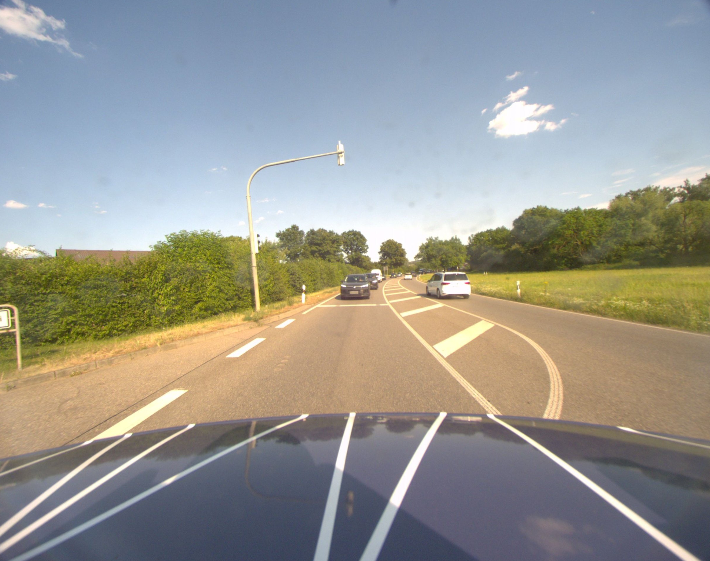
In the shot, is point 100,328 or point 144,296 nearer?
point 100,328

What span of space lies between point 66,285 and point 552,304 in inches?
686

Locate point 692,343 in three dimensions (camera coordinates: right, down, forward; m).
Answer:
(7.71, 1.43, 6.20)

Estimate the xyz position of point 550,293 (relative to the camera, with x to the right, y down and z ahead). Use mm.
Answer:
(10222, 650, 14139)

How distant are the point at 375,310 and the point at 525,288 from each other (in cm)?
991

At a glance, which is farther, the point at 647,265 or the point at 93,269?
the point at 647,265

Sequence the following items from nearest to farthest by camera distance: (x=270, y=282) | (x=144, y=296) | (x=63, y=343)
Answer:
(x=63, y=343), (x=144, y=296), (x=270, y=282)

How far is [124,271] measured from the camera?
869 centimetres

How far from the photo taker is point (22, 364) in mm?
6017

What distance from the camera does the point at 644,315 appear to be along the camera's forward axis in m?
8.13

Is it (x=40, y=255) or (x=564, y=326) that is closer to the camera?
(x=564, y=326)

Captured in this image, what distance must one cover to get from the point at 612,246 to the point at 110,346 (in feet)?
244

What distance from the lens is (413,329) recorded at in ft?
26.7

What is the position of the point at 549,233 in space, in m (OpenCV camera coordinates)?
(44.53, -10.67, 61.76)

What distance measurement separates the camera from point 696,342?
620 cm

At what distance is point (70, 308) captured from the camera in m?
7.56

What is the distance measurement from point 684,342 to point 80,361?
13380 millimetres

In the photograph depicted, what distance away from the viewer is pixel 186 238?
10918 mm

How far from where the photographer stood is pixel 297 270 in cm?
2235

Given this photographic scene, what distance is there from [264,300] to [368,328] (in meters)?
7.97

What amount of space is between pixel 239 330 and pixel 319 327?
240 centimetres

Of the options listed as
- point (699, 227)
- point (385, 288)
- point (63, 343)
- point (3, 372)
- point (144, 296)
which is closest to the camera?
point (3, 372)

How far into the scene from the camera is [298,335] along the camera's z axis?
7.62 meters
